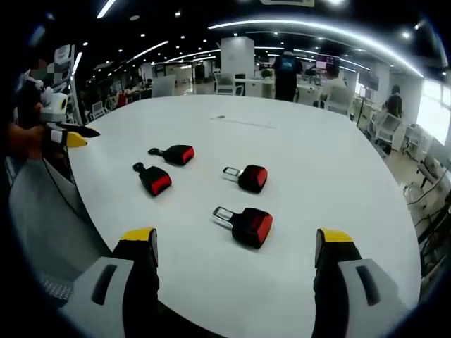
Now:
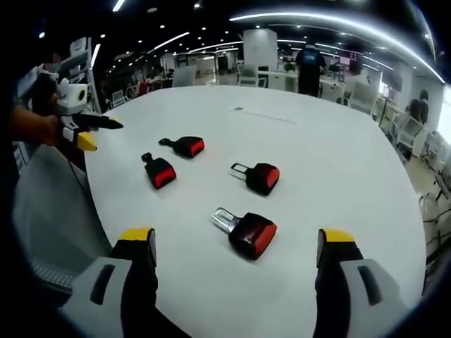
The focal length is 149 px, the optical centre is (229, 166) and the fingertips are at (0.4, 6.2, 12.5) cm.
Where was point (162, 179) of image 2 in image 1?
[159, 186]
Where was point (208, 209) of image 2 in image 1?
[207, 210]
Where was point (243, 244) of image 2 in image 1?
[246, 236]
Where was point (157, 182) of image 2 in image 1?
[154, 190]
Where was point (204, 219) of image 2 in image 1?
[205, 219]
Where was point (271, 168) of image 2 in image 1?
[260, 169]
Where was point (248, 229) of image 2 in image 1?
[249, 222]
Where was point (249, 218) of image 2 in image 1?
[247, 213]
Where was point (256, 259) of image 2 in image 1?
[260, 248]
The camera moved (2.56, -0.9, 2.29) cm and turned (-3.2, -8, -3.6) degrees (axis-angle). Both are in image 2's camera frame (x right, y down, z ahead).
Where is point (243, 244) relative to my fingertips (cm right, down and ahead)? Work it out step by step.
Same point in image 1: (246, 236)
Lens distortion: too large to triangulate
Depth by eye: about 15.6 cm
Right of the camera: about 1.6 cm
Down from the camera: about 9.0 cm
From the fingertips = (right, down, depth) - fingertips = (1.6, 9.0, 15.6) - (0.4, 6.2, 12.5) = (1.2, 2.8, 3.1) cm
If I closed now, would that point be between the fingertips? no
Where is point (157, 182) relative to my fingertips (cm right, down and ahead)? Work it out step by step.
Same point in image 1: (154, 190)
Lens distortion: too large to triangulate
Depth by eye: about 25.8 cm
Right of the camera: about -13.7 cm
Down from the camera: about 3.0 cm
From the fingertips = (right, down, depth) - fingertips = (-13.7, 3.0, 25.8) - (0.4, 6.2, 12.5) = (-14.1, -3.2, 13.3) cm
If I closed now, would that point be between the fingertips? no
